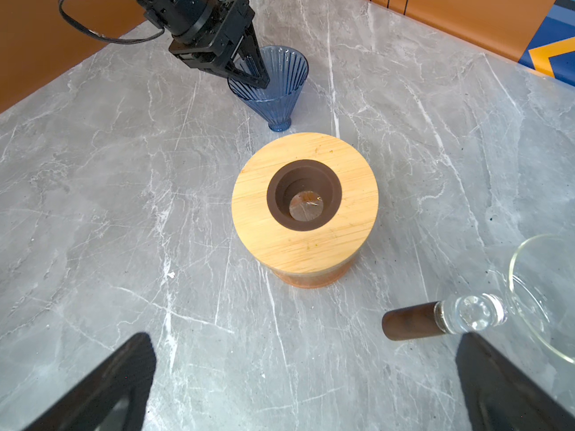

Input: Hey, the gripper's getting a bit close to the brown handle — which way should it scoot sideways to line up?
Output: right
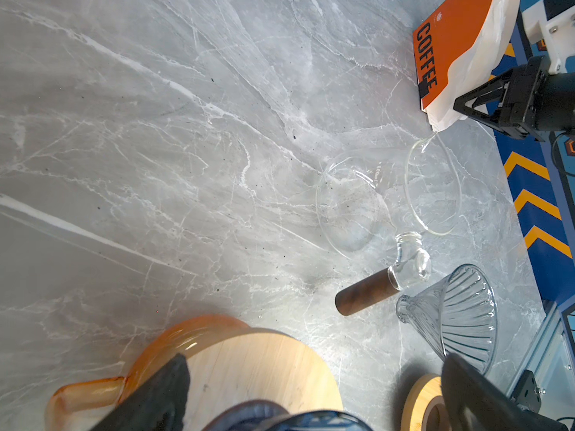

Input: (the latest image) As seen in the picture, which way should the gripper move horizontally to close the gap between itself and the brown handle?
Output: right
